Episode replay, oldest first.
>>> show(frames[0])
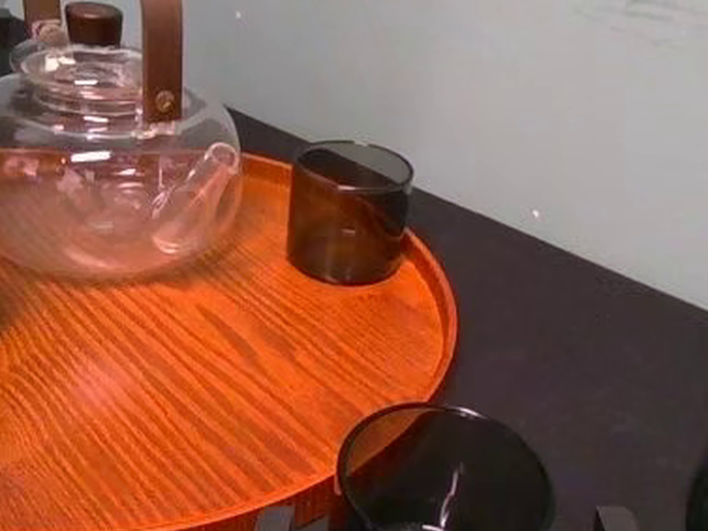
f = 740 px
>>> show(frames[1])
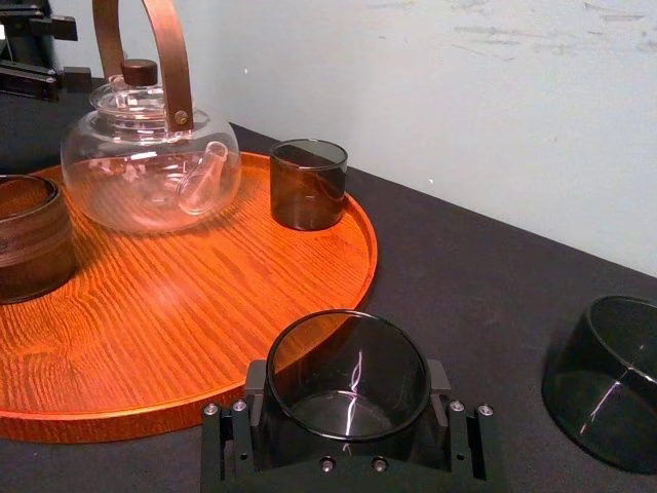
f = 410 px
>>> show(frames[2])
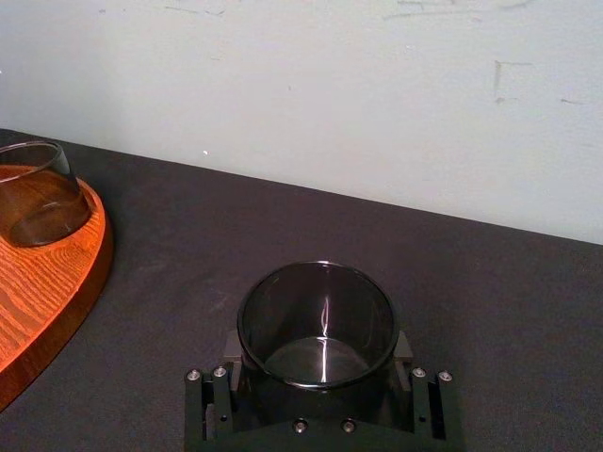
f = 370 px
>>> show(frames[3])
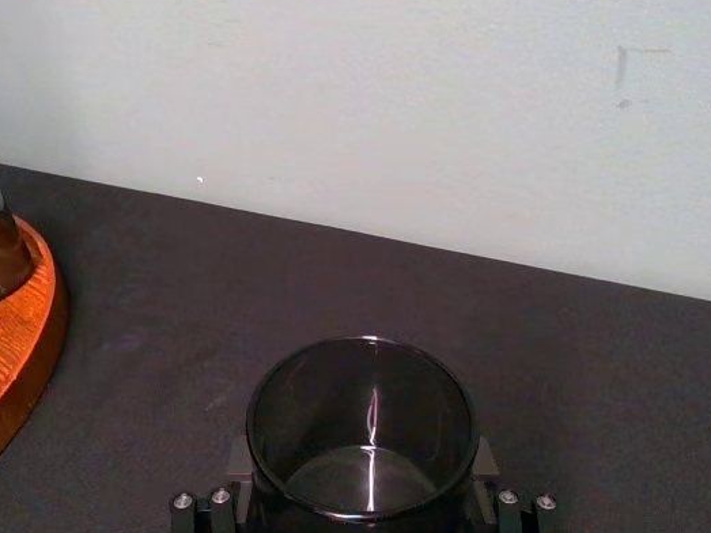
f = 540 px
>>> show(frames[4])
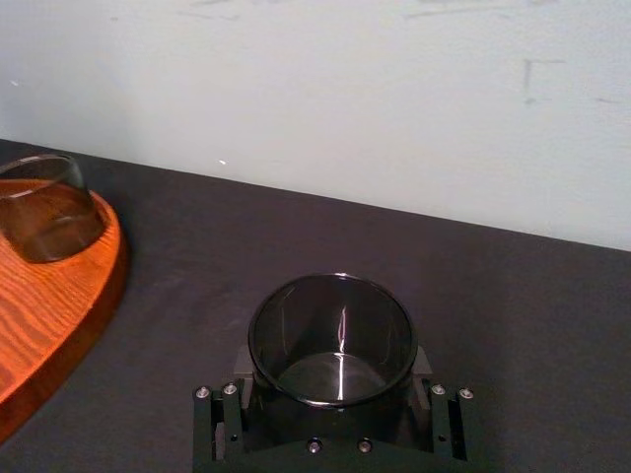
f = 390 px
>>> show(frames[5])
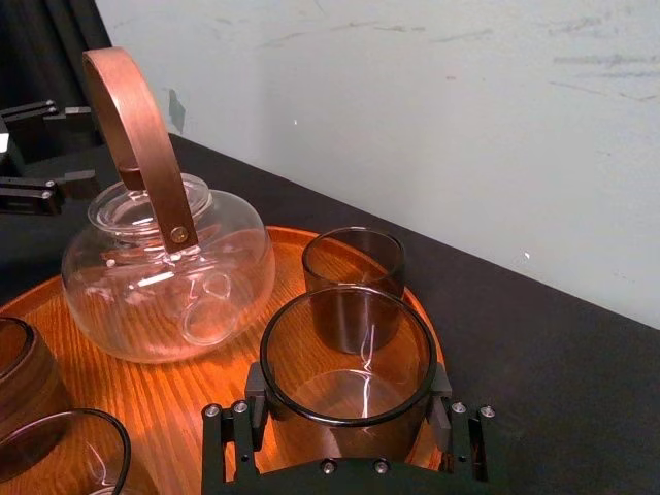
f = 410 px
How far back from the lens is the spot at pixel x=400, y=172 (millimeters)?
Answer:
413
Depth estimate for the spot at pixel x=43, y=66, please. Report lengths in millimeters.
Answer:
857
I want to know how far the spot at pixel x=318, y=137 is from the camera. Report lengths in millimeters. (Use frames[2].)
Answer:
334
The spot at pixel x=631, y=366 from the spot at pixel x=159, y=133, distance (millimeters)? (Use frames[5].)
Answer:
317
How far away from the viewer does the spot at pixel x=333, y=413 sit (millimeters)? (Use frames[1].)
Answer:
194
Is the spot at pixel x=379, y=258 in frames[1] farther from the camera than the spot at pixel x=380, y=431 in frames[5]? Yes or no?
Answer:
Yes
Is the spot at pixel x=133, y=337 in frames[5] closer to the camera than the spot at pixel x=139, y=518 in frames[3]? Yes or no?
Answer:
No
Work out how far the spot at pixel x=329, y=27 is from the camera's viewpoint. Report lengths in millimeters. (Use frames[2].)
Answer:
278
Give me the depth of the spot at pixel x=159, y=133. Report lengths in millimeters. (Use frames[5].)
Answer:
212
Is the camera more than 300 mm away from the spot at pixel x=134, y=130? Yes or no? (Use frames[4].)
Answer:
Yes
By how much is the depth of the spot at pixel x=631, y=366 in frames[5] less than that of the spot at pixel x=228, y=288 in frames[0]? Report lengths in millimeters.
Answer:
147
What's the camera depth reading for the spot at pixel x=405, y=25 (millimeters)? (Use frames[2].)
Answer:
258
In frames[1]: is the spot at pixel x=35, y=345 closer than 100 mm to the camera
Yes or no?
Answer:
No
